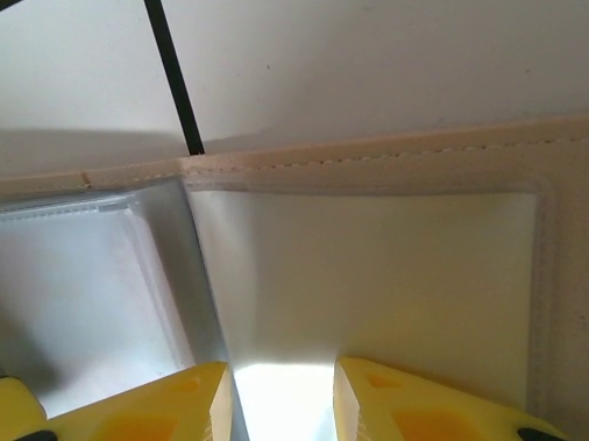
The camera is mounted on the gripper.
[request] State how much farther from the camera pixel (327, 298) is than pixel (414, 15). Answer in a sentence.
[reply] The depth of pixel (327, 298) minus the depth of pixel (414, 15) comes out to 2.6 centimetres.
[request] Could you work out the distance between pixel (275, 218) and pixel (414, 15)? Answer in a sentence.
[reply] A straight line from pixel (275, 218) to pixel (414, 15) would be 4.2 centimetres long.
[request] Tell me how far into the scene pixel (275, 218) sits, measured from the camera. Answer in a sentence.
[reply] The distance between the lens and pixel (275, 218) is 8.6 centimetres.
